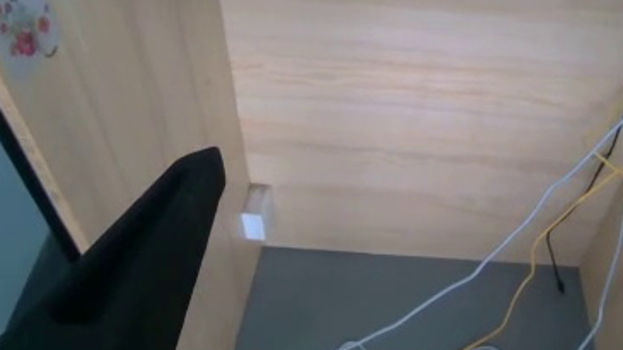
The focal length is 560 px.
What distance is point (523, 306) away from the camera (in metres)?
1.163

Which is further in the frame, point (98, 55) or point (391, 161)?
point (391, 161)

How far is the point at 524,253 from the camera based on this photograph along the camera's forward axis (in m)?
1.209

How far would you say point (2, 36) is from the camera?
0.458 meters

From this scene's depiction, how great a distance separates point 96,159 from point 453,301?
0.828 metres

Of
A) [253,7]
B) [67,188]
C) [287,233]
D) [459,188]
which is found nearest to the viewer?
[67,188]

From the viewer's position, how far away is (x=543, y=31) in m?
0.852

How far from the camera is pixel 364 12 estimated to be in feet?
2.882

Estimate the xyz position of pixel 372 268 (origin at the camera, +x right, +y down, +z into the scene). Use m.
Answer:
(0.138, 0.209, 1.250)

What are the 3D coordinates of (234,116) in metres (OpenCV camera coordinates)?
(-0.126, -0.096, 1.025)

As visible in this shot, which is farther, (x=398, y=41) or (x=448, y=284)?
(x=448, y=284)

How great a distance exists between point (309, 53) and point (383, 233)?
45.9 cm

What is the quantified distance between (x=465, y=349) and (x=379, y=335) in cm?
17.3

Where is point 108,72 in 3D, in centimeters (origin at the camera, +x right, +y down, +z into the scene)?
(-19.2, -9.8, 59.9)

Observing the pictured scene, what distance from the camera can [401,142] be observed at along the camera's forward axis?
1.048 metres

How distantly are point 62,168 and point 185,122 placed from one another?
0.276 m

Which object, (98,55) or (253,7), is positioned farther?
(253,7)

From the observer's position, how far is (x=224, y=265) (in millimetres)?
1037

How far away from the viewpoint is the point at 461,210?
115.2 cm

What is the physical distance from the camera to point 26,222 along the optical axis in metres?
1.416

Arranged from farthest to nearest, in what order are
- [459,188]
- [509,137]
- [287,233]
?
[287,233] > [459,188] > [509,137]

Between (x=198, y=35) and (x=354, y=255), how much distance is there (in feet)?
2.077

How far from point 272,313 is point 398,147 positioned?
0.437m
